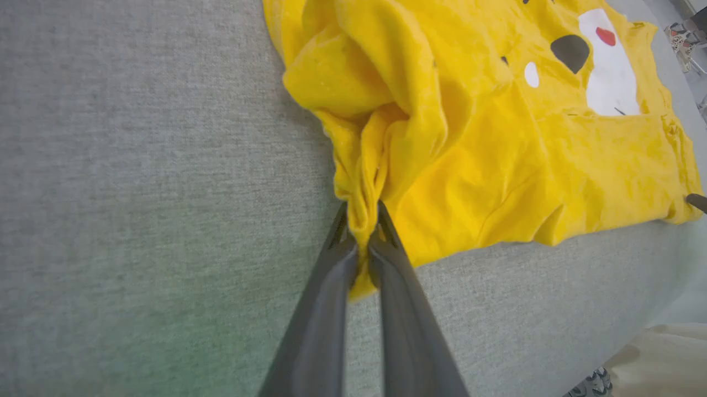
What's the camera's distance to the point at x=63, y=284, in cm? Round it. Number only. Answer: 8
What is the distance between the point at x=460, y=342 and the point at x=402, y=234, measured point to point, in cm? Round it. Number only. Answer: 6
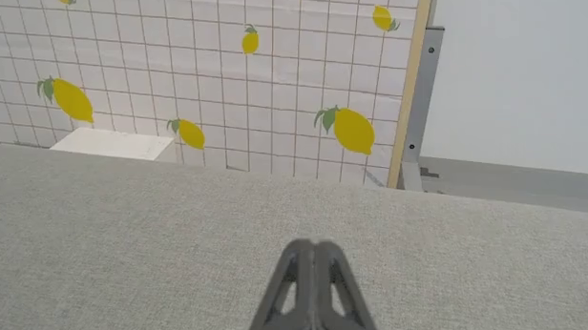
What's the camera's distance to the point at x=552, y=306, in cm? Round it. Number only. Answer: 30
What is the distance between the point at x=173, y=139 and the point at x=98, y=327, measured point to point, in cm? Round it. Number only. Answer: 77
